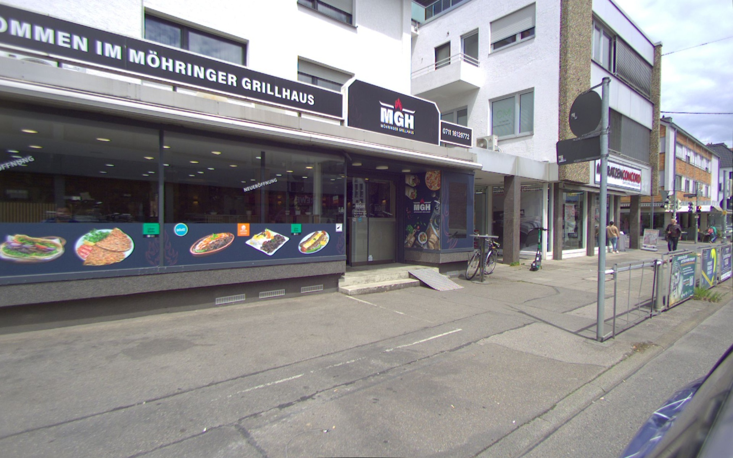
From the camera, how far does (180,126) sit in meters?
5.51

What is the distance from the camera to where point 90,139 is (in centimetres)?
625

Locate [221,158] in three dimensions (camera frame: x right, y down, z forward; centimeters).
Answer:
(-306, -138, 829)

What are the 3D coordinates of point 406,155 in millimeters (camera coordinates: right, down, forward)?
(928, -1397, 7897)

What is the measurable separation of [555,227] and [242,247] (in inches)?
496

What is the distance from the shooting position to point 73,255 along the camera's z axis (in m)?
4.75

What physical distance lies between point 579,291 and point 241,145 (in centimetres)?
739

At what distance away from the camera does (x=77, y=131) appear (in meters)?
5.69

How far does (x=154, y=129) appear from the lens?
5.32m

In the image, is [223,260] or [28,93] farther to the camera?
[223,260]

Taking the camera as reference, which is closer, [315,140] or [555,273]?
[315,140]

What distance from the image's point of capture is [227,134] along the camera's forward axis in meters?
5.92

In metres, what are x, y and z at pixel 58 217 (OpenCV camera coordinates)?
(-4.61, -0.10, 5.77)

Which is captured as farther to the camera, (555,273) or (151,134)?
(555,273)

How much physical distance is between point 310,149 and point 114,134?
3.08 metres

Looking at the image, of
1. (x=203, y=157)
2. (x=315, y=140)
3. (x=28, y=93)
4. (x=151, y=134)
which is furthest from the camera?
(x=203, y=157)

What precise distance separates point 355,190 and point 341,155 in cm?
701

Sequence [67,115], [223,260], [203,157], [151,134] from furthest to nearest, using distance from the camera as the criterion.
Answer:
[203,157]
[223,260]
[151,134]
[67,115]

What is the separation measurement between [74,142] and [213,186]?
8527 millimetres

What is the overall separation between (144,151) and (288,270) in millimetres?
3677

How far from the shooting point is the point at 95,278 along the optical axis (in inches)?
192

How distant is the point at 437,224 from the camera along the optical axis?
9.34 m

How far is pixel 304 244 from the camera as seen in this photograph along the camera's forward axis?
6.90 metres
